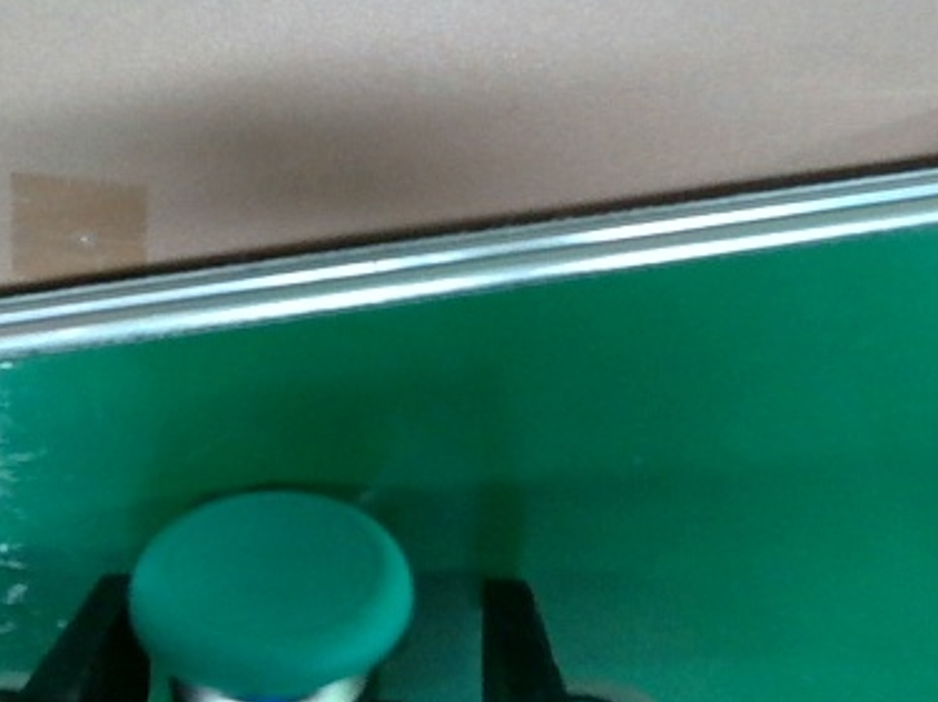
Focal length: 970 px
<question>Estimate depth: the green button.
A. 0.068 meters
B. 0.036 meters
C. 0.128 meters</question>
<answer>C</answer>
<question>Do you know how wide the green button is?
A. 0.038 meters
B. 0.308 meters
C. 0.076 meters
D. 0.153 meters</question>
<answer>A</answer>
